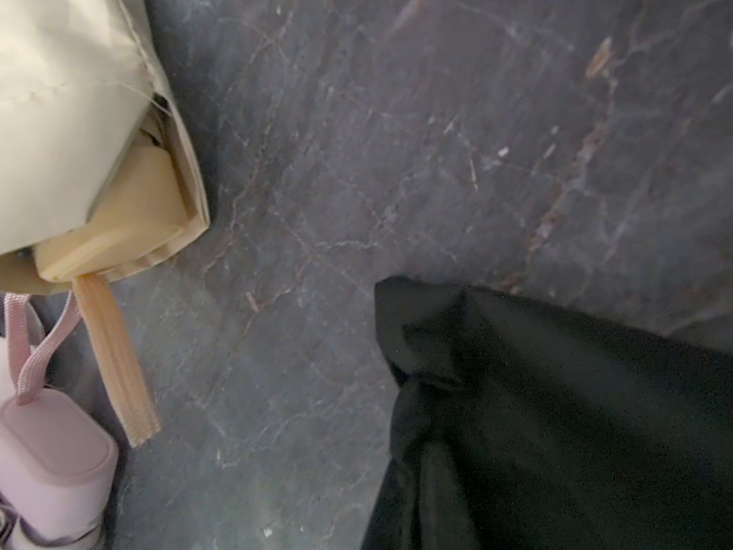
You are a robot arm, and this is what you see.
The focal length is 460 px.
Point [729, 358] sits 7.4 cm from the camera.
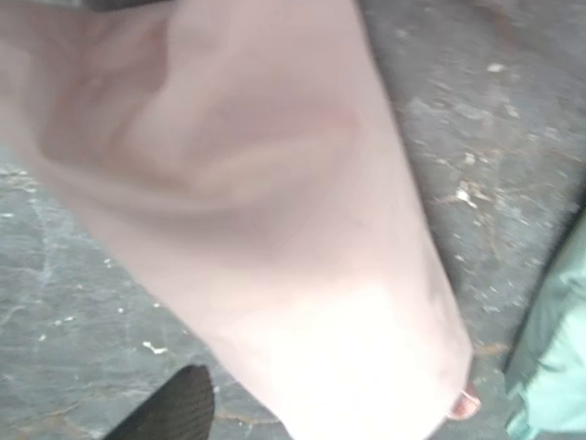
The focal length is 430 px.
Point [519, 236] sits 17.5 cm from the camera.
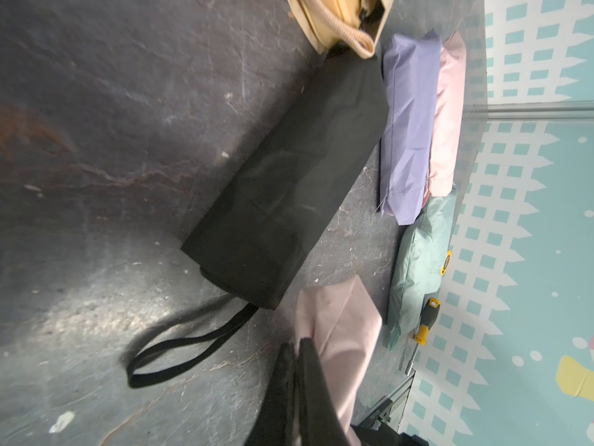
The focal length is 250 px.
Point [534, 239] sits 62.9 cm from the camera.
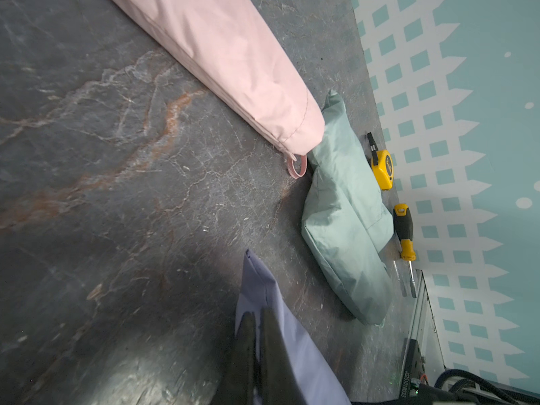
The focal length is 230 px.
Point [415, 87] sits 51.6 cm from the camera.
